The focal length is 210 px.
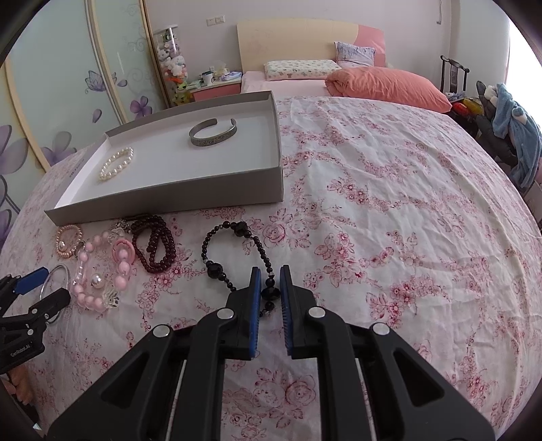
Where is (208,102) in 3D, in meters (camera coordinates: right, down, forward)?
(-0.097, -0.184, 0.280)

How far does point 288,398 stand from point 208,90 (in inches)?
79.37

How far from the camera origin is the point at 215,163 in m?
0.211

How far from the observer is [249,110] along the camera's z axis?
0.935 feet

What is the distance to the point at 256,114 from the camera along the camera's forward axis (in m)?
0.280

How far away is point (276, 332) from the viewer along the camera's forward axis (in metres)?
0.107

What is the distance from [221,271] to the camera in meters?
0.131

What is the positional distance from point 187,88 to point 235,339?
6.820ft

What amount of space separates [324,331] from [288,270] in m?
0.051

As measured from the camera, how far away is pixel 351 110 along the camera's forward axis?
291 mm

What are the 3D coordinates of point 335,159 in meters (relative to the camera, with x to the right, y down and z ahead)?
(0.066, -0.063, 0.203)

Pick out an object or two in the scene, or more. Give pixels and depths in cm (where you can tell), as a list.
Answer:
- tray [176,197]: 15.6 cm
- orange pillow [386,85]: 78.3 cm
- black bead bracelet [234,251]

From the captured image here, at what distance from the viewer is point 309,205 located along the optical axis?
16.4cm

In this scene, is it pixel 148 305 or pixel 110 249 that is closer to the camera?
pixel 148 305

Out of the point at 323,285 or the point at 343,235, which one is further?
the point at 343,235

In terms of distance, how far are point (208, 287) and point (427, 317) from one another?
5.78 inches

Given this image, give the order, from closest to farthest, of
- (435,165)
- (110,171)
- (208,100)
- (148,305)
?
(148,305)
(435,165)
(110,171)
(208,100)

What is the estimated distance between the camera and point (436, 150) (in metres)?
0.210
